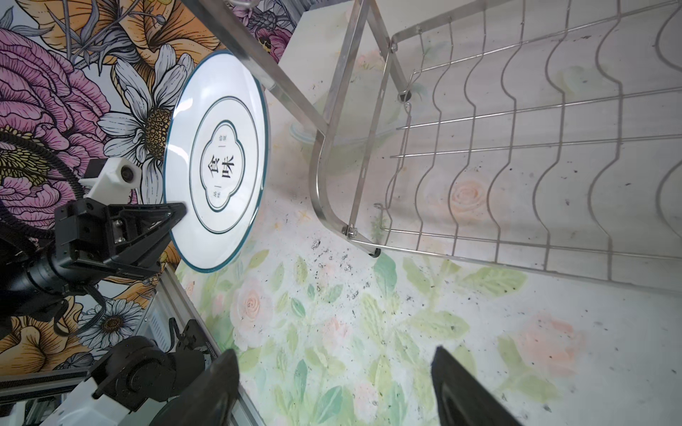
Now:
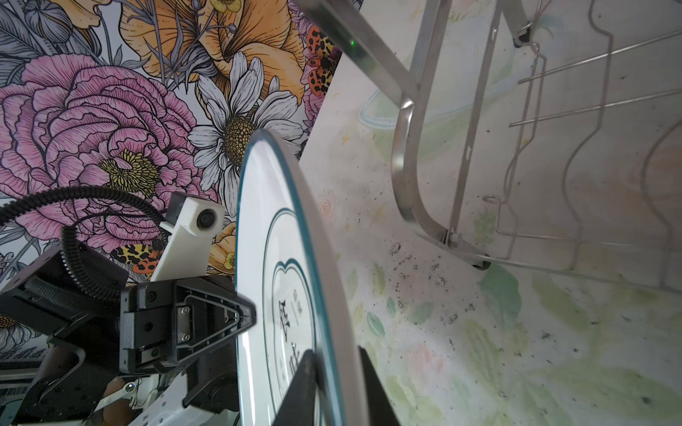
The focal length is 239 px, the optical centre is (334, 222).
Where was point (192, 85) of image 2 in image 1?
[107, 68]
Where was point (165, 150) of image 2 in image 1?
[66, 133]
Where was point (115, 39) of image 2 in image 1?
out of view
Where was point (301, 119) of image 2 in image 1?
hidden
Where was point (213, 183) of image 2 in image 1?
hidden
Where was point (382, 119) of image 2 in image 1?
[309, 135]
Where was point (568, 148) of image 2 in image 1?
[425, 176]
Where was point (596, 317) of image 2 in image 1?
[433, 282]
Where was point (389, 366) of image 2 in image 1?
[307, 339]
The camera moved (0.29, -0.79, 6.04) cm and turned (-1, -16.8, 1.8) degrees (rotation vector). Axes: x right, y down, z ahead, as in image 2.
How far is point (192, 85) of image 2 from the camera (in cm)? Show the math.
Match in image 1: (107, 68)
Lens distortion: small, but non-square pixels can throw off triangulation
Depth ≈ 46.5 cm
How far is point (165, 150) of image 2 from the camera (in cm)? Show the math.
Match in image 1: (66, 133)
Lens distortion: small
Corrected for the turn = (66, 133) rotated by (1, 16.8, -1.8) degrees = (185, 154)
Parallax in x = 185 - 165 = 20 px
Pixels from centre = 185 - 334 = -149 px
Depth = (focal length · move right - pixels from centre · move ahead) / parallax = (239 · 0.29 - (-149) · 6.04) / 20 = (69.31 - (-899.96)) / 20 = 969.27 / 20 = 48.5 cm
